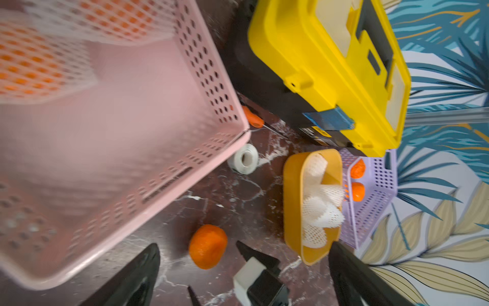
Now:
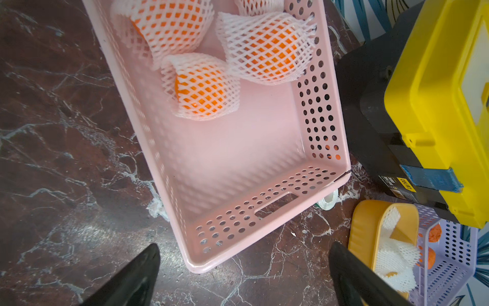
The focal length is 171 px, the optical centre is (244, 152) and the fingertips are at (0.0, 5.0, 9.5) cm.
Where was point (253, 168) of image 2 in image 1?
[150, 149]
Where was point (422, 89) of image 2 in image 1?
[279, 22]
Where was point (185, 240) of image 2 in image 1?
[29, 257]
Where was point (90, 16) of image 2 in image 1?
out of view
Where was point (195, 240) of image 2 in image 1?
[62, 248]
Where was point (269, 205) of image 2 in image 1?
[163, 185]
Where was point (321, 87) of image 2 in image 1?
[197, 40]
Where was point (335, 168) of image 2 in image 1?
[236, 129]
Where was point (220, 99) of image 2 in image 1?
[42, 70]
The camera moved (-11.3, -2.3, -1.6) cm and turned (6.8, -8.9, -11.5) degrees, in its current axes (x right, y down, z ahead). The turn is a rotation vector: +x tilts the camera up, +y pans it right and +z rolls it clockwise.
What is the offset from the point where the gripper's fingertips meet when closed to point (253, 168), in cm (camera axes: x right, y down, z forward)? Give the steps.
Match in image 1: (150, 149)
Lens distortion: small
With the camera's turn undone = (150, 149) rotated by (-6.8, 8.9, 11.5) degrees = (182, 154)
Parallax in x = 182 - 253 = -71 px
Pixels from centre = 182 - 244 = -62 px
Depth = (focal length * move right - pixels from centre * move ahead) / parallax = (171 * (-11.3) - (-62) * (-1.6)) / (-71) = (-1932.3 - 99.2) / (-71) = -2031.5 / (-71) = 28.6 cm
Right of the camera ~ 1.5 cm
Down from the camera ~ 2.5 cm
From the fingertips = (right, down, depth) - fingertips = (1.5, 2.5, 28.6) - (0.0, 5.0, 9.5) = (1.5, -2.5, 19.1) cm
Is that point where the fingertips would close? no
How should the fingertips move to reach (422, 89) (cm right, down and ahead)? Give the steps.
Match in image 1: (279, 22)
Lens distortion: small
With the camera's turn undone = (279, 22) rotated by (-6.8, 8.9, 11.5) degrees = (327, 57)
Parallax in x = 327 - 422 = -95 px
Pixels from centre = 327 - 244 = 83 px
Depth = (focal length * move right - pixels from centre * move ahead) / parallax = (171 * (-11.3) - 83 * (-1.6)) / (-95) = (-1932.3 - (-132.8)) / (-95) = -1799.5 / (-95) = 18.9 cm
Right of the camera ~ 19.8 cm
Down from the camera ~ -6.6 cm
From the fingertips = (right, down, depth) - fingertips = (19.8, -6.6, 18.9) - (0.0, 5.0, 9.5) = (19.8, -11.6, 9.4) cm
Is that point where the fingertips would close? no
